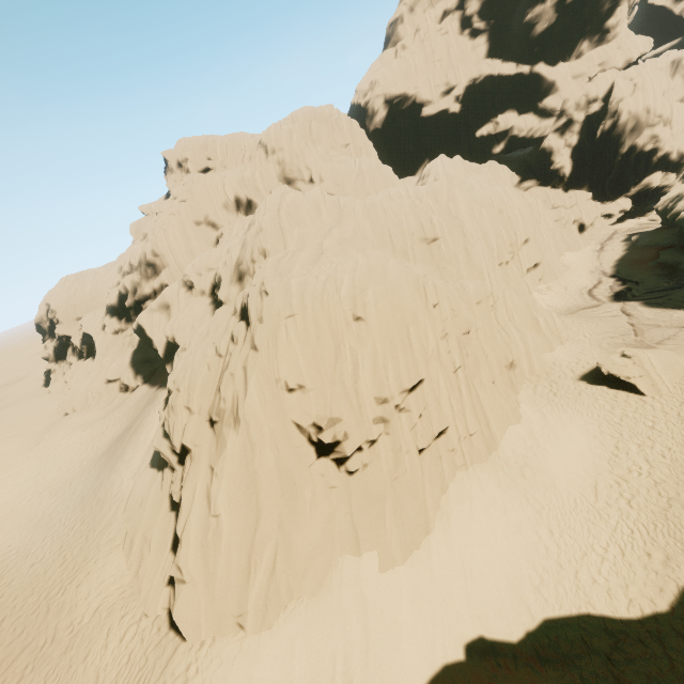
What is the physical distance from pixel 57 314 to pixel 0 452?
1167 inches

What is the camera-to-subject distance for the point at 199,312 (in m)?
25.6

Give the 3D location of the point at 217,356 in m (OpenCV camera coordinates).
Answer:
(-6.43, 0.74, 17.66)

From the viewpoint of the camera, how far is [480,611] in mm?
11352

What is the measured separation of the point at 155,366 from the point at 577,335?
38667 millimetres

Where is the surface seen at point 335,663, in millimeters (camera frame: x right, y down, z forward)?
(-210, 9699, 10328)

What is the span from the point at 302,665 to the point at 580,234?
50636 mm

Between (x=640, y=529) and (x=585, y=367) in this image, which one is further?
(x=585, y=367)

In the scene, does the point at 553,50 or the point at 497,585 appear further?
the point at 553,50

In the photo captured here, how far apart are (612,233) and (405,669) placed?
50.5 m

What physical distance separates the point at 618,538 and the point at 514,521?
350cm

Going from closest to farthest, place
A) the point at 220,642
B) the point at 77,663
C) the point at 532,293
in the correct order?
the point at 220,642, the point at 77,663, the point at 532,293

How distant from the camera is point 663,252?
3036 cm

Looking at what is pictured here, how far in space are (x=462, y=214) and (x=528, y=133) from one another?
26099 mm

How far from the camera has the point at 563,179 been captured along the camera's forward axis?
43.3 m

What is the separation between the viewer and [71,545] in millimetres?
17109

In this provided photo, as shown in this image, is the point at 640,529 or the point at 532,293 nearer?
the point at 640,529

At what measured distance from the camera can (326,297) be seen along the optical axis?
15.0 meters

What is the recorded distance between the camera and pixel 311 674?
10.2 m

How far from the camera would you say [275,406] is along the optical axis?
1393 cm

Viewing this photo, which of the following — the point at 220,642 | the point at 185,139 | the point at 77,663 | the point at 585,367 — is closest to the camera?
the point at 220,642

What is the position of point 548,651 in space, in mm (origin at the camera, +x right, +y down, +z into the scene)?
(6321, 9457, 10453)

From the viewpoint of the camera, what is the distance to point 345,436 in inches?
523
